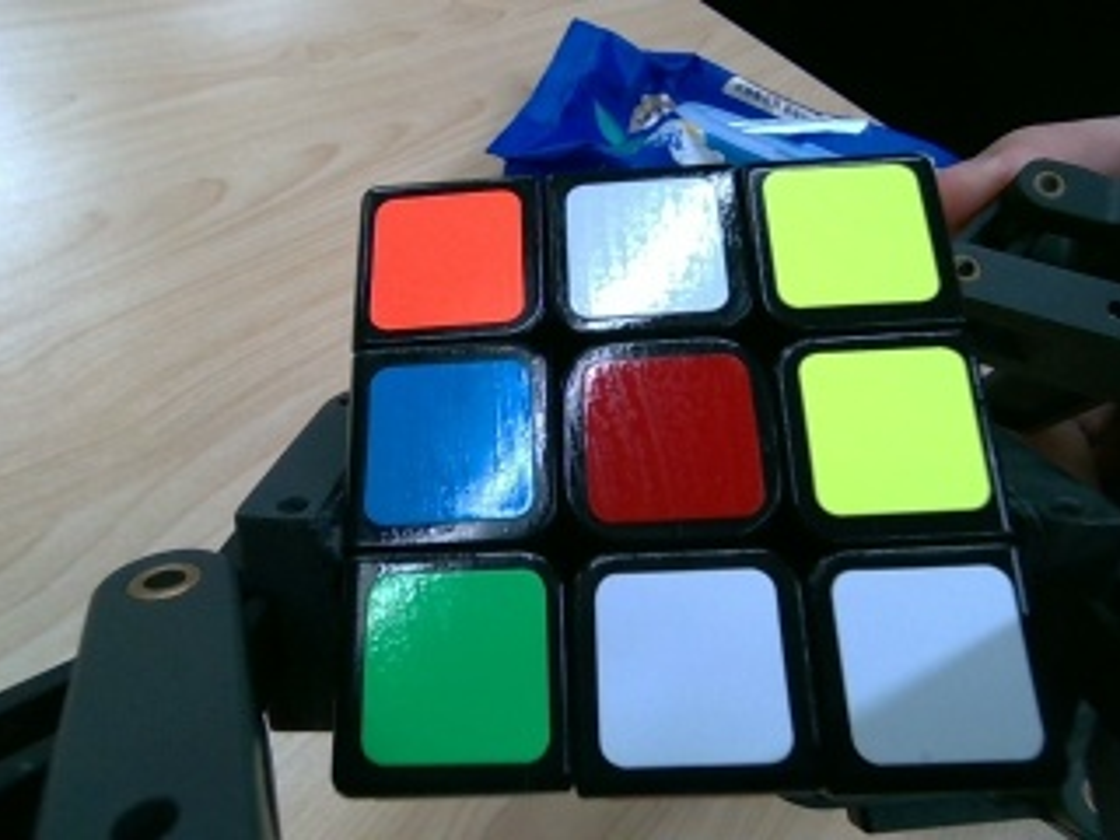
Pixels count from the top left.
the colour puzzle cube seen at (x=687, y=593) span across (cm): 6.1
